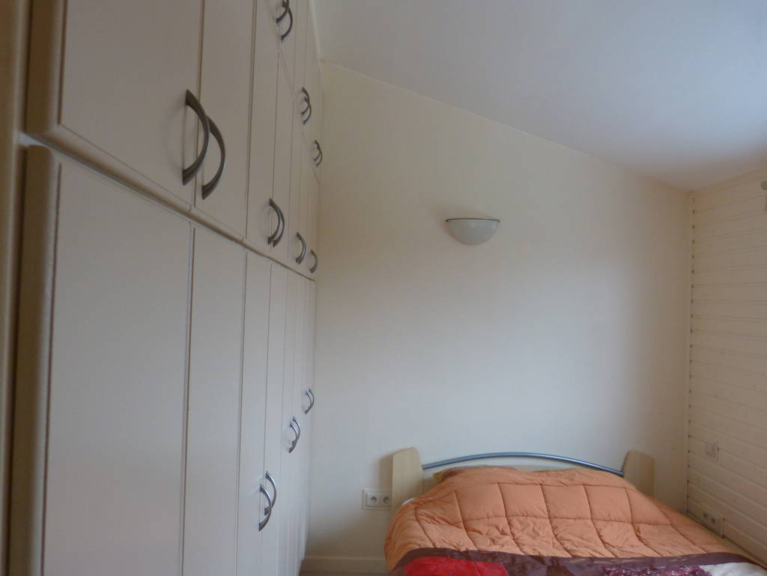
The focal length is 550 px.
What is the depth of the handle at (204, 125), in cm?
73.9
